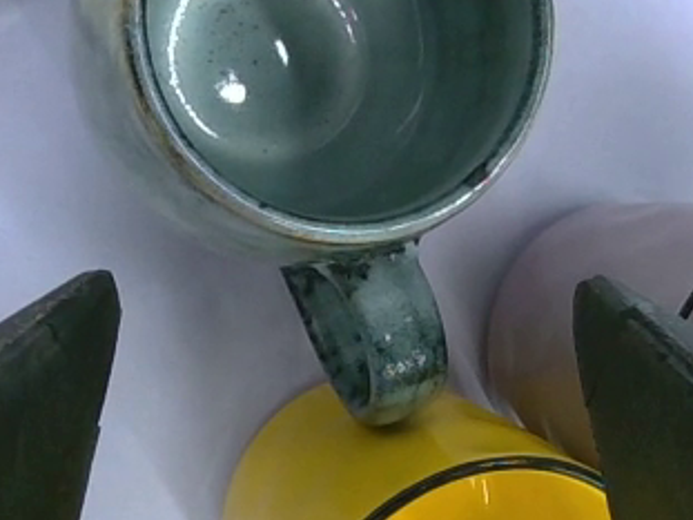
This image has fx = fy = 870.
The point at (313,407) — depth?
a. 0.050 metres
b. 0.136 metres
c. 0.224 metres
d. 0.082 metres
c
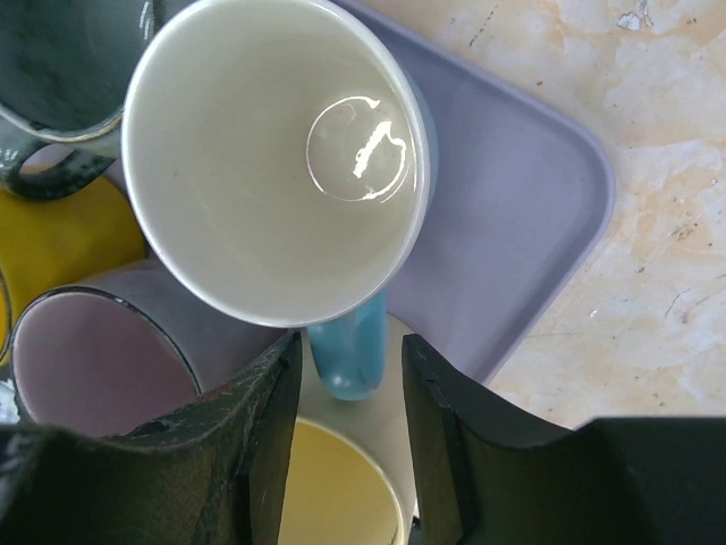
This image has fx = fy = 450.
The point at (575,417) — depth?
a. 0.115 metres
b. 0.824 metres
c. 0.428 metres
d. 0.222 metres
d
